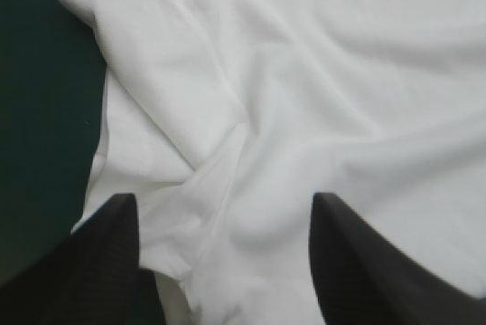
> Need depth of the T-shirt located at column 318, row 49 from the camera.
approximately 26.5 cm
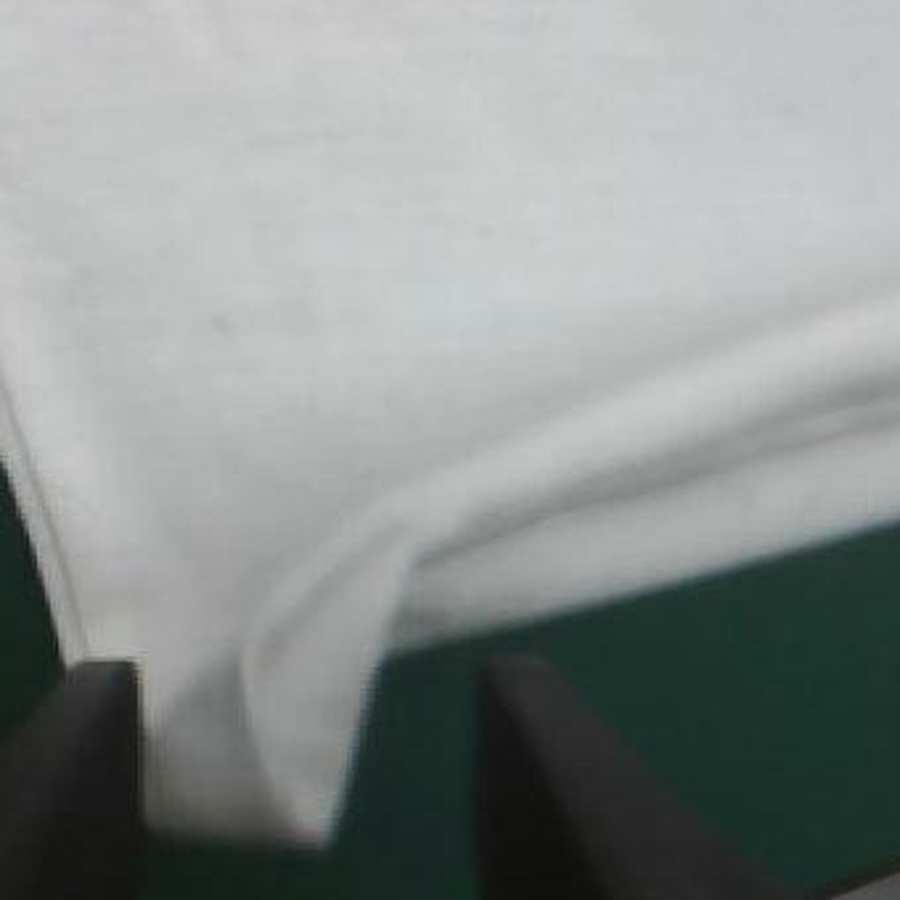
> Need depth of the T-shirt located at column 477, row 186 from the camera.
approximately 16.0 cm
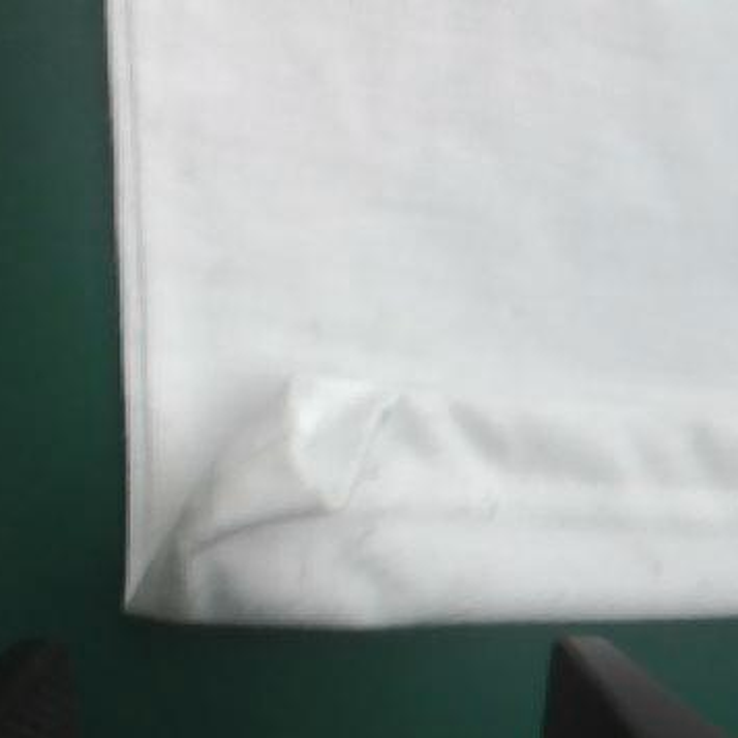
> Need depth of the T-shirt located at column 524, row 309 from the camera.
approximately 16.9 cm
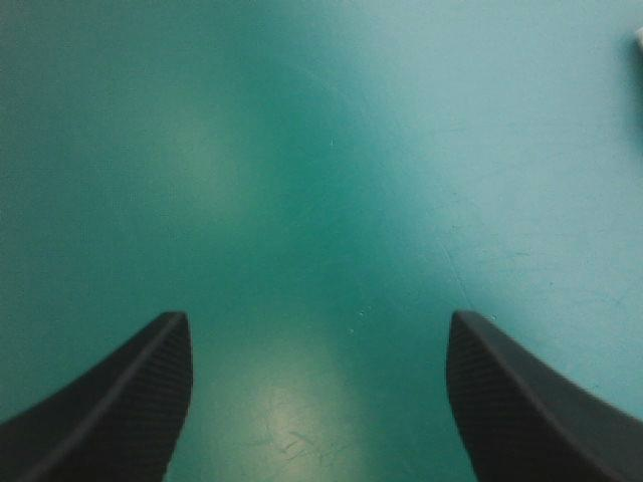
> Need depth of the T-shirt located at column 637, row 38 from the camera.
approximately 32.2 cm
